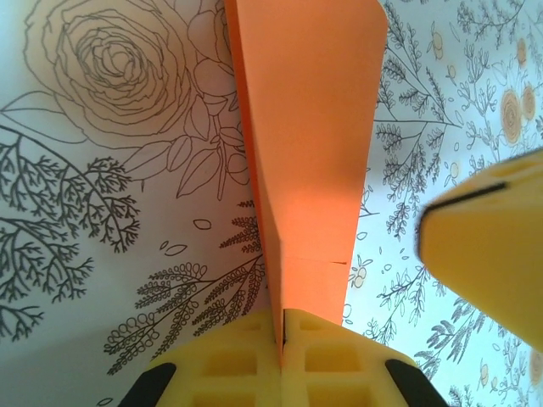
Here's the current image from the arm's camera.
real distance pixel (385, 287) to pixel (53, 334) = 0.12 meters
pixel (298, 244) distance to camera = 0.11 meters
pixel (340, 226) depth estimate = 0.12 meters
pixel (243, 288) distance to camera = 0.10 meters
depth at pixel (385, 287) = 0.15 meters
